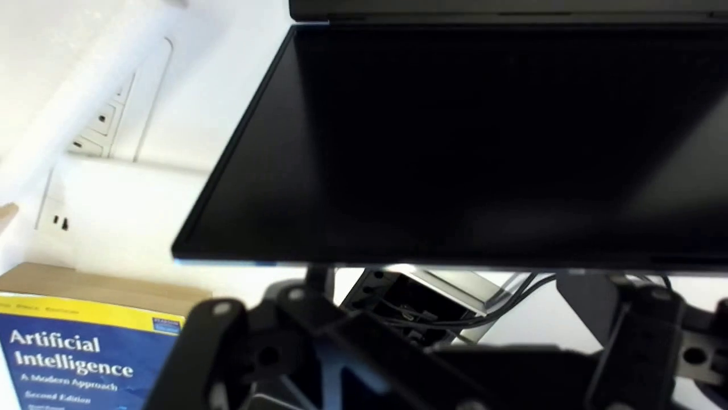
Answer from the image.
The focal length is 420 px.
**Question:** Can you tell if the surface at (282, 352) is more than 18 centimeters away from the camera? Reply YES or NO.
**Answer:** NO

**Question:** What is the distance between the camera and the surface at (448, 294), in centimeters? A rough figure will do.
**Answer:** 38 centimeters.

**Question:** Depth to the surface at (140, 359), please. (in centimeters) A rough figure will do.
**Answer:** Depth: 37 centimeters.

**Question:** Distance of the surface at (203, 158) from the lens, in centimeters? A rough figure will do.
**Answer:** About 34 centimeters.

